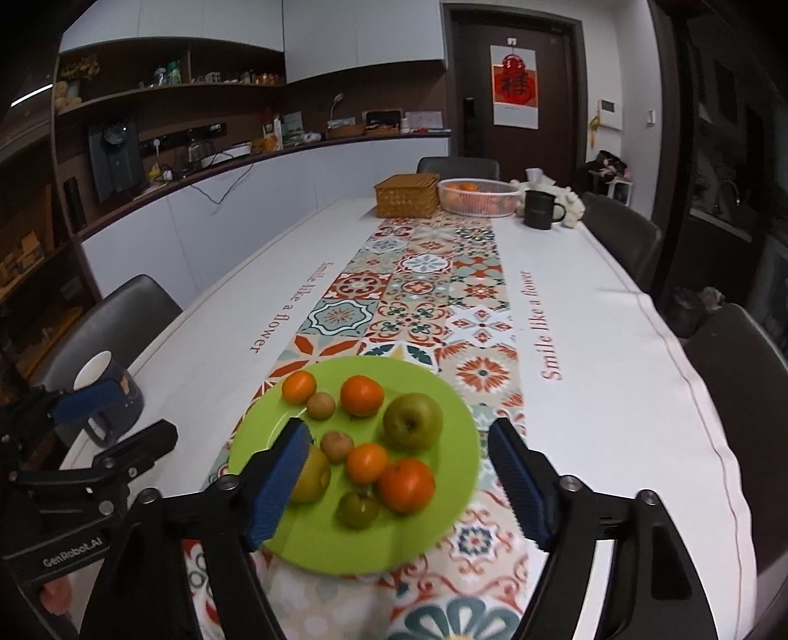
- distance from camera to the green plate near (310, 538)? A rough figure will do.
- Close to 18 cm.
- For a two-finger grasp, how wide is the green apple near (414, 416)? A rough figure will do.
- Probably around 5 cm.
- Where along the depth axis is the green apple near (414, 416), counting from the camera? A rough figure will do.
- Looks like 23 cm.
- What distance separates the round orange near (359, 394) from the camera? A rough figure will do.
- The round orange near (359, 394) sits about 27 cm away.
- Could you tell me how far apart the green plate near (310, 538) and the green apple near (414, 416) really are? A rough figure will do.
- ~13 cm
